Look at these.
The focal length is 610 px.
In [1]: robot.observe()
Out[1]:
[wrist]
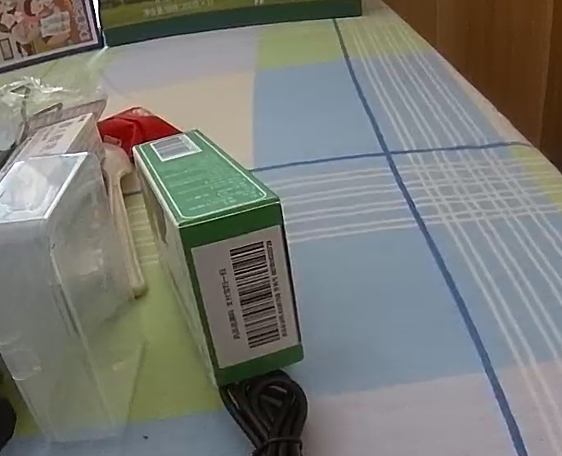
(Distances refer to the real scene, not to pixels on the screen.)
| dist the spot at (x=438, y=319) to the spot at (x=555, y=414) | 6cm. |
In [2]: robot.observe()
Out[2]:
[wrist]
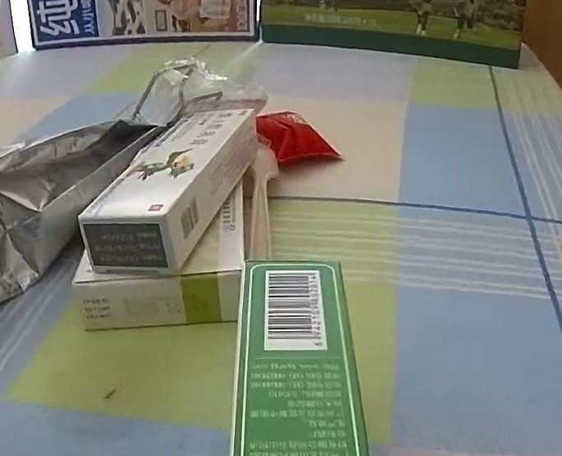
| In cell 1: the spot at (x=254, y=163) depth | 35cm. |
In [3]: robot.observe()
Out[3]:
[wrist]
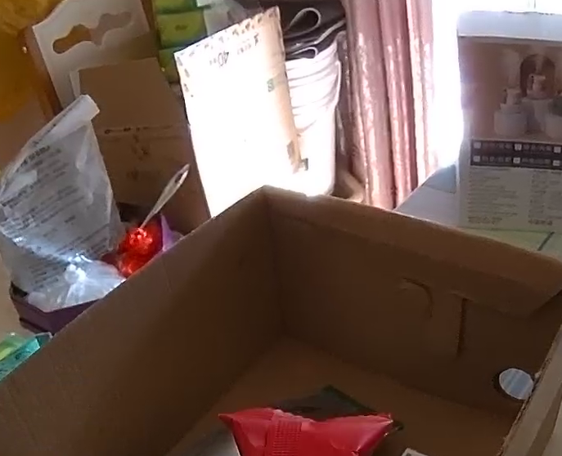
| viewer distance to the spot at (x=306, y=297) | 41cm. |
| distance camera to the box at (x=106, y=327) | 31cm. |
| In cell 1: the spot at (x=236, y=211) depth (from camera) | 15cm. |
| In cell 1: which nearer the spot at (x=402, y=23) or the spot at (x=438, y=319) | The spot at (x=438, y=319). |
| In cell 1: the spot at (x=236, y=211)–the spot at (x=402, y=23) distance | 48cm. |
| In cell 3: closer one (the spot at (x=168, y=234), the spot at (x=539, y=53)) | The spot at (x=539, y=53). |
